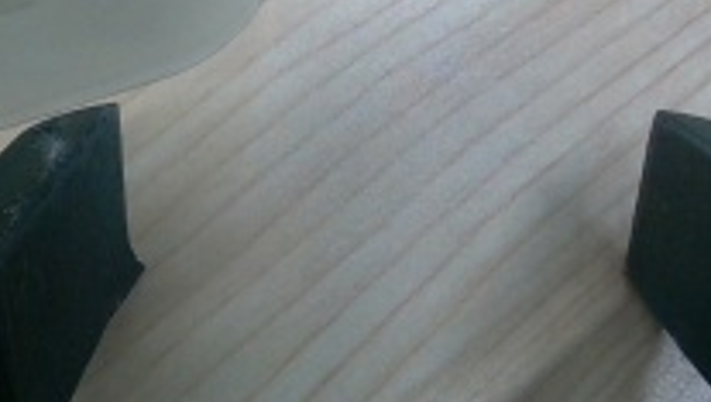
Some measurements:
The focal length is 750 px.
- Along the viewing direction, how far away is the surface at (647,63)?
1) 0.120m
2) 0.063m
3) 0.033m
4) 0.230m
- 1) 0.120m
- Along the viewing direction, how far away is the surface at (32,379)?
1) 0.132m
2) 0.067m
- 2) 0.067m
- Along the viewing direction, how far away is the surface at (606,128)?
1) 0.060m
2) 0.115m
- 2) 0.115m
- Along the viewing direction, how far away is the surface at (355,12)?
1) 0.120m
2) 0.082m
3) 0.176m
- 1) 0.120m
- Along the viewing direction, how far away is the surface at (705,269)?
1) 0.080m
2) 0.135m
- 1) 0.080m
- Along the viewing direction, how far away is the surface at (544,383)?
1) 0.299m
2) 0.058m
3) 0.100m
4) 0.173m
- 3) 0.100m
